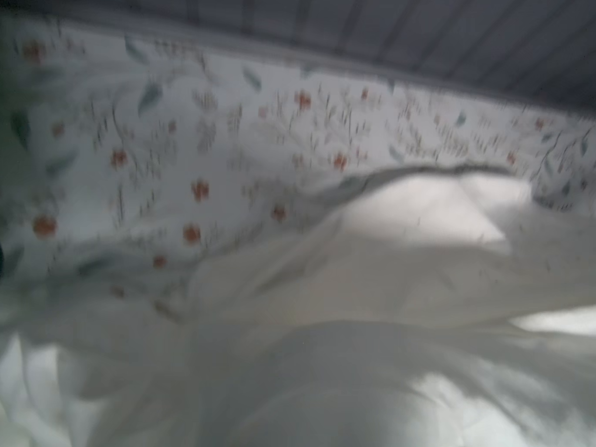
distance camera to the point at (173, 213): 10.8 inches
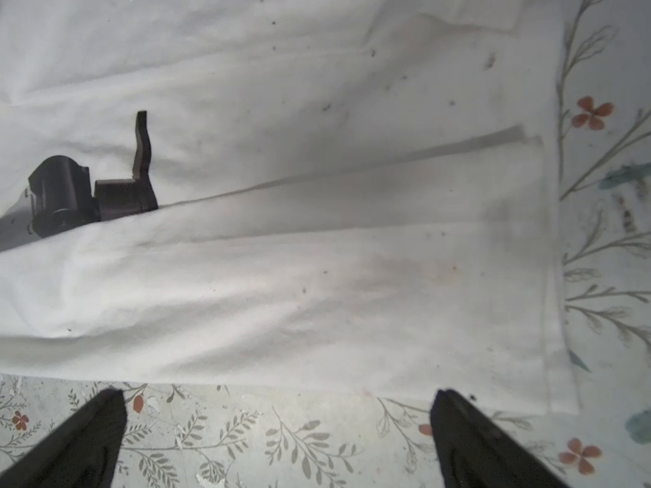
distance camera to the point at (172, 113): 6.6 inches
